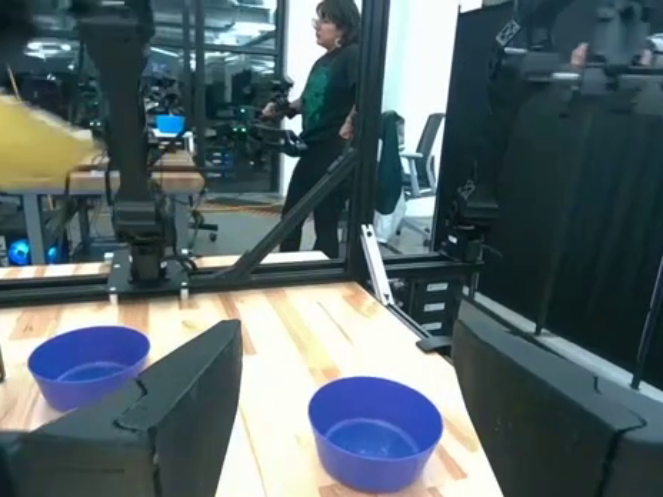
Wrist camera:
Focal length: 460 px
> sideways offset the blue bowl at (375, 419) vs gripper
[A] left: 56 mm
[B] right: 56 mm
[B]
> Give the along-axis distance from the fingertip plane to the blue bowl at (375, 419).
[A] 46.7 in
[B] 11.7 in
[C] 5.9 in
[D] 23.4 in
[B]
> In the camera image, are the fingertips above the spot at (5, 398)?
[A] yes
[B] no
[A]
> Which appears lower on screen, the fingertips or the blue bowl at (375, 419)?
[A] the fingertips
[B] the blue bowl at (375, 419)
[B]
